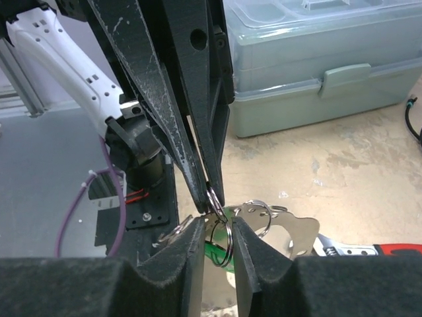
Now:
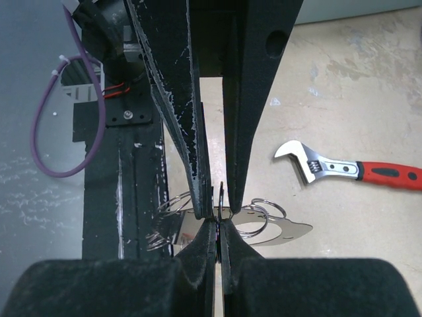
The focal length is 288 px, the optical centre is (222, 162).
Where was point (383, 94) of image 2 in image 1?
[385, 179]
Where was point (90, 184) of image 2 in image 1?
hidden
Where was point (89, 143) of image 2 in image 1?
[110, 245]
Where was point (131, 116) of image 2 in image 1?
[149, 218]
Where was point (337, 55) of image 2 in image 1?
[334, 149]
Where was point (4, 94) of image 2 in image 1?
[38, 206]
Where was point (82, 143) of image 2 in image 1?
[103, 246]
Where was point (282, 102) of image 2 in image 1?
[290, 194]
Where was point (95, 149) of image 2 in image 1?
[115, 250]
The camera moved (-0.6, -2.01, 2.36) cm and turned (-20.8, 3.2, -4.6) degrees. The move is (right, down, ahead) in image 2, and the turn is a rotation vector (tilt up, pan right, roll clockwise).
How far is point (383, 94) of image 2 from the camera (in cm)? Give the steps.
Match in image 1: (385, 179)
Lens distortion: small
With the camera's turn undone = (385, 179) rotated by (20.8, -3.2, 4.6) degrees = (372, 86)
Parallax in x = 372 - 383 = -11 px
Pixels from centre = 372 - 222 = 150 px
Depth = (focal length × move right - pixels from centre × move ahead) / parallax = (288 × (-0.6) - 150 × 2.36) / (-11) = (-172.8 - 354) / (-11) = -526.8 / (-11) = 47.9 cm
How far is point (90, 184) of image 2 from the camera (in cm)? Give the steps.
Match in image 1: hidden, so can't triangulate
Depth by eye ≈ 39.2 cm
